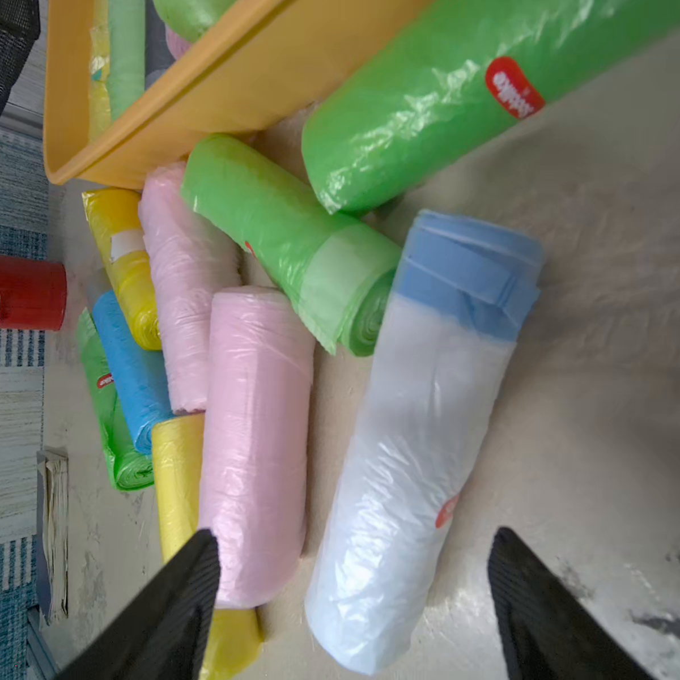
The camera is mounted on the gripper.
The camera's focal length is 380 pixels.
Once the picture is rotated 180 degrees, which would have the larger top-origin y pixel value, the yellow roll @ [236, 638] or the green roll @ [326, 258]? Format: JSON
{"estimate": "the green roll"}
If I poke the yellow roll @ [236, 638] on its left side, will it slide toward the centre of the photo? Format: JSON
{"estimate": "yes"}
